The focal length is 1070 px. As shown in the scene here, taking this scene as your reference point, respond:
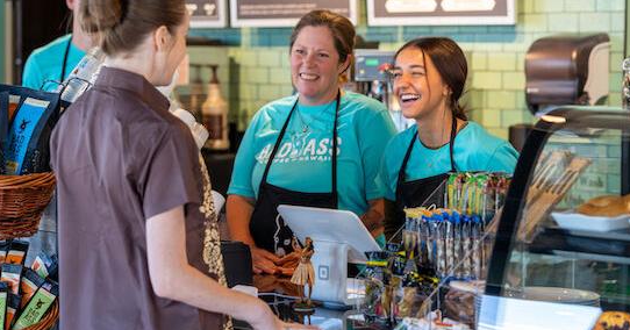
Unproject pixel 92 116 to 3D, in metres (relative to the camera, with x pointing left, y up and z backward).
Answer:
(0.46, 0.10, -2.21)

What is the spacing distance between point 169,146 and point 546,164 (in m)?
0.84

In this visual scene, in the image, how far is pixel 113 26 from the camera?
220 cm

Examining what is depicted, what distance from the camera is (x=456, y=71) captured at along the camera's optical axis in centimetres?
354

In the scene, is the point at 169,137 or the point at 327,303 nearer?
the point at 169,137

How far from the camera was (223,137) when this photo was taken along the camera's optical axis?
7.34 meters

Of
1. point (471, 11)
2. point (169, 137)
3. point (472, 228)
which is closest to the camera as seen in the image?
point (169, 137)

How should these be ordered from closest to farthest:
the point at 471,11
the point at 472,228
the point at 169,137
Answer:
the point at 169,137
the point at 472,228
the point at 471,11

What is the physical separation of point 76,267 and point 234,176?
1.68 meters

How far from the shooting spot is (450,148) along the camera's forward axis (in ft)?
11.5

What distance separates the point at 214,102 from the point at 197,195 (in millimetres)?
5144

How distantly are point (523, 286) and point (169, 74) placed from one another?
895mm

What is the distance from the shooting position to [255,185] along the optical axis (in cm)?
389

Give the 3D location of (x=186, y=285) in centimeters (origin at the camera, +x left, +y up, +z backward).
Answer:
(26, -25, -217)

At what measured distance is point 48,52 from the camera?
432 cm

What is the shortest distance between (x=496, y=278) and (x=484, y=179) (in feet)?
1.68

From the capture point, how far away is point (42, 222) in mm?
3103

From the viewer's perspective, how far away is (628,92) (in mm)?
2695

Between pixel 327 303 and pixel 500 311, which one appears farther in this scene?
pixel 327 303

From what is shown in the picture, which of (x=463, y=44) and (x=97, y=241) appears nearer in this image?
(x=97, y=241)

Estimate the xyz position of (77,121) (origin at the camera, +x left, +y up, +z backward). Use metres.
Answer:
(0.50, 0.09, -2.24)

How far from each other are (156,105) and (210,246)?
34 centimetres

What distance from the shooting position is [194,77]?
7421mm
